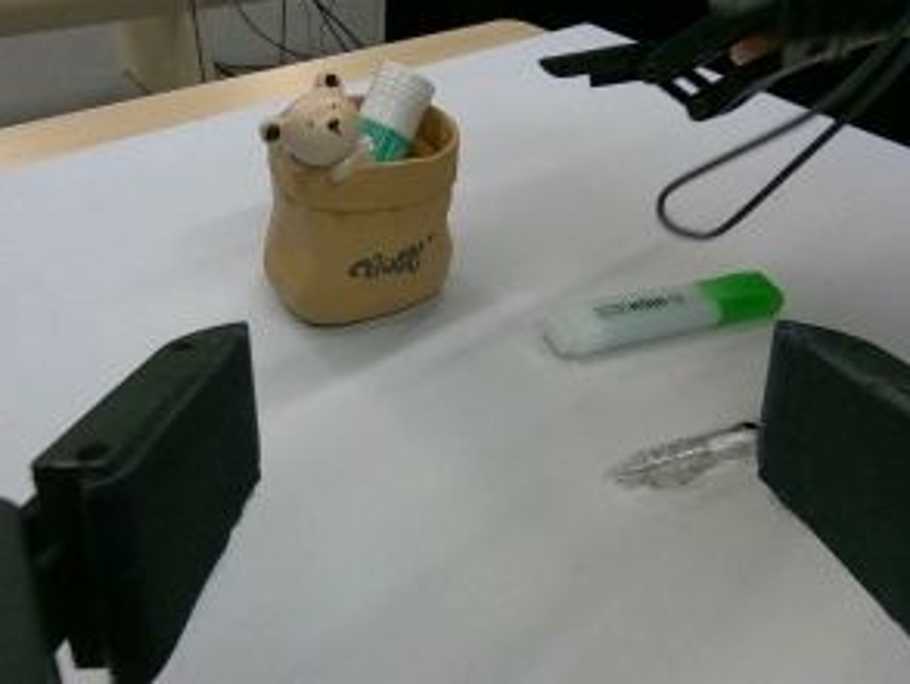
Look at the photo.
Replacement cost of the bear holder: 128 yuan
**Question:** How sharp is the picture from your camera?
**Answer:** The picture is somewhat soft and blurry, so small printed text is hard to read.

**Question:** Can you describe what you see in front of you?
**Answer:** I see a white surface with a tan, sack-shaped holder that has a bear figure on its rim and a white and green cylinder inside. To the right are a white highlighter with a green end and a small, clear, shiny item. My dark gripper fingers are at the lower left and right, and another dark mechanical gripper reaches in at the upper right.

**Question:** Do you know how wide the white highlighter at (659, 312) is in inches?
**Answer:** 1

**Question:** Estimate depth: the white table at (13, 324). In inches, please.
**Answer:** 11

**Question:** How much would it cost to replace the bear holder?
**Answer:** Replacing the bear holder would cost 128 yuan.

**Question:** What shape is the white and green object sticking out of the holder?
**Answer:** A cylinder

